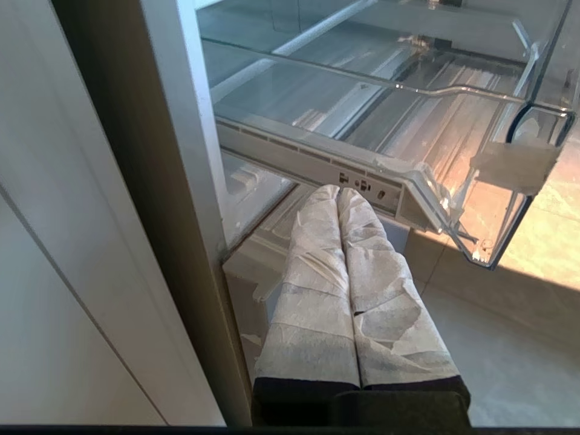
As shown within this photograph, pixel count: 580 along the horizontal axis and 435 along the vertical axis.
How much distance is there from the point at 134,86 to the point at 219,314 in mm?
251

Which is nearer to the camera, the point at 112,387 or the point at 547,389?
the point at 112,387

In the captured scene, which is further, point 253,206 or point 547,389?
point 547,389

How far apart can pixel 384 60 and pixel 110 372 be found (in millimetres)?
557

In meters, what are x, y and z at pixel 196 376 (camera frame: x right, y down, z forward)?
(-0.114, 0.194, 0.479)

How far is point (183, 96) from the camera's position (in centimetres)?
25.8

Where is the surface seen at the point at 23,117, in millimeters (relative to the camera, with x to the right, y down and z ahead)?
(-133, -50, 200)

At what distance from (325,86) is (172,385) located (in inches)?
16.20

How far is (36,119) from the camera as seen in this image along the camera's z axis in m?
0.20

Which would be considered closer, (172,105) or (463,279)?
(172,105)

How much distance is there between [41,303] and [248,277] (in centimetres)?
16.2

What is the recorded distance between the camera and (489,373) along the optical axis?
43.48 inches

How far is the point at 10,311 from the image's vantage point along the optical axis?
9.34 inches

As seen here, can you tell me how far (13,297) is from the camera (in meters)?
0.23

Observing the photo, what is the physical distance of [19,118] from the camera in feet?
0.65

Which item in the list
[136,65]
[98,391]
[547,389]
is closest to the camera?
[136,65]

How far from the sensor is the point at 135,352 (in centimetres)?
35.2

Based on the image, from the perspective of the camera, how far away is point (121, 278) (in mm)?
301

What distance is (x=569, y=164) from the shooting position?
5.737 ft

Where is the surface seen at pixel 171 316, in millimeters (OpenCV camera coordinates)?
(-114, 95, 379)

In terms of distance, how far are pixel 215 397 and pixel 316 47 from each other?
0.55 metres

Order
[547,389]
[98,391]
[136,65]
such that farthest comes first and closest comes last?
[547,389]
[98,391]
[136,65]

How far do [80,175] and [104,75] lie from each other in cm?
6.4
